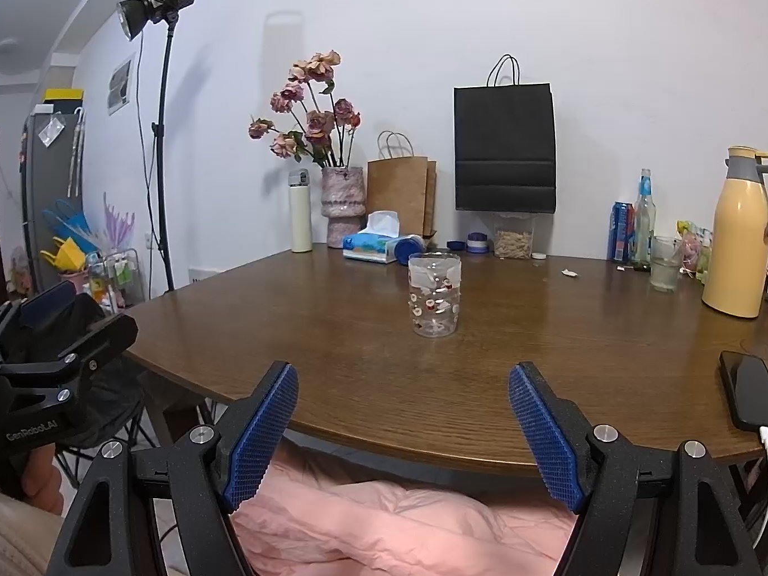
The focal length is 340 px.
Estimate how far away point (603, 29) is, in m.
0.688
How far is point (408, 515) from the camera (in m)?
0.222
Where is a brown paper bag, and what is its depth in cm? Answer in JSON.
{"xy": [401, 183], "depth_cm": 93.1}
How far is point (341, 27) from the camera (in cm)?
93.1
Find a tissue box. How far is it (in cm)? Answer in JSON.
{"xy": [363, 246], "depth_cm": 81.9}
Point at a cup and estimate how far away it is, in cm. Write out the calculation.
Position in the image: (435, 274)
Edges: (409, 294), (459, 294)
Span in pixels = 459 − 409 = 50 px
Physical span ≈ 6.0 cm
Depth = focal length × physical span ÷ span in pixels = 340 × 6.0 ÷ 50 = 40.8 cm
